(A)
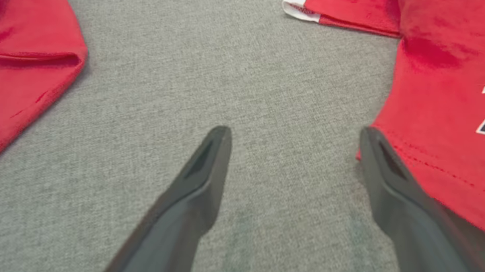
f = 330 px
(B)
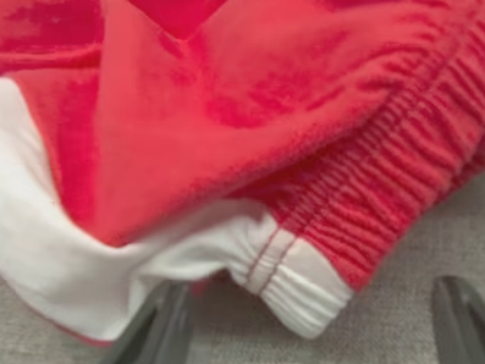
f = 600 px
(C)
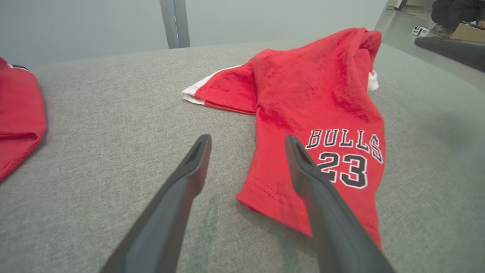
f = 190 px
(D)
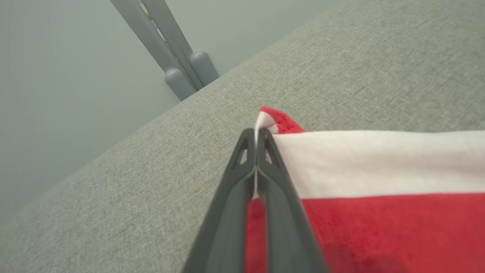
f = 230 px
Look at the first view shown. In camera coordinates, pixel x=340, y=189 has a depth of 13.8 cm.
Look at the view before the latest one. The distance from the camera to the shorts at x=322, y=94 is 18.8 cm.
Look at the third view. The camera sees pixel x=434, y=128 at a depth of 22.6 cm.
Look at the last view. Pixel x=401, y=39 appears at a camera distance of 16.0 cm.
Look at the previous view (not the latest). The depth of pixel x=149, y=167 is 14.9 cm.
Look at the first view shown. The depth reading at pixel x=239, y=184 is 14.5 cm.
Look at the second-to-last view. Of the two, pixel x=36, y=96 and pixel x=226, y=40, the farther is pixel x=226, y=40.
